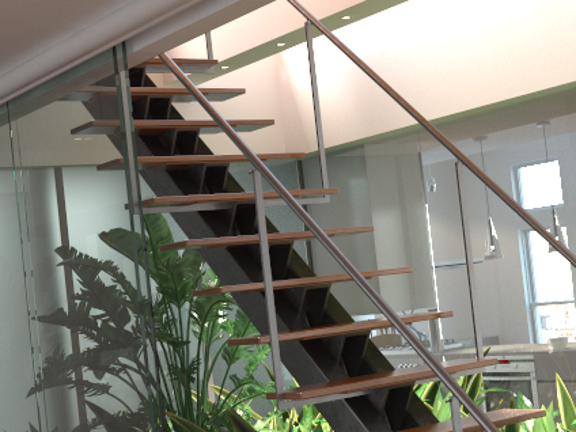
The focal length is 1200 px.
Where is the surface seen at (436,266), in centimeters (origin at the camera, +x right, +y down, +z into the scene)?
(80, 27, 641)

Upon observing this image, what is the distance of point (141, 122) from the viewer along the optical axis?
15.2ft

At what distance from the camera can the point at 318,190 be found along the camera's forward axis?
4.55 metres

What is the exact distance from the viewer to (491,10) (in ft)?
18.8

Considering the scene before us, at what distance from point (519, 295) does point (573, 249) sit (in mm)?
452

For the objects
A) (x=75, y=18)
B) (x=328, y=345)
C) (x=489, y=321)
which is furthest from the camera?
(x=489, y=321)

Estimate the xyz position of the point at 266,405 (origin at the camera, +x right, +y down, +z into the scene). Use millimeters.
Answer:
(-121, 1121, 7170)

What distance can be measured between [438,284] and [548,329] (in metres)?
0.84

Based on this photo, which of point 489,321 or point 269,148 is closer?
point 489,321

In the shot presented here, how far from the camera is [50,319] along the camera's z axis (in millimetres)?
4352

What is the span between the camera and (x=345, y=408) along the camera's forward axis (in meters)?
3.74

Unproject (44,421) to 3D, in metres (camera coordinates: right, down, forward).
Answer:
(-0.87, 0.74, 4.47)

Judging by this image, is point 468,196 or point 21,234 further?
point 468,196

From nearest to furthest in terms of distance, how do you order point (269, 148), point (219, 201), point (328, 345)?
point (328, 345), point (219, 201), point (269, 148)

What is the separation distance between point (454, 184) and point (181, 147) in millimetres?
1858

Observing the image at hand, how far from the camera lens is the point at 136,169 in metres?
3.81

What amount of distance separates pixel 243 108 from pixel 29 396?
301 centimetres

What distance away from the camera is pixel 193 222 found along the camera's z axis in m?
4.49

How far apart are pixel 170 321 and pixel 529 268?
70.2 inches

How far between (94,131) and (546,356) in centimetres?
275

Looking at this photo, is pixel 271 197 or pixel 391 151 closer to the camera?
pixel 271 197

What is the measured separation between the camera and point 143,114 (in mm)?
4958

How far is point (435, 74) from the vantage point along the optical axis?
610 cm
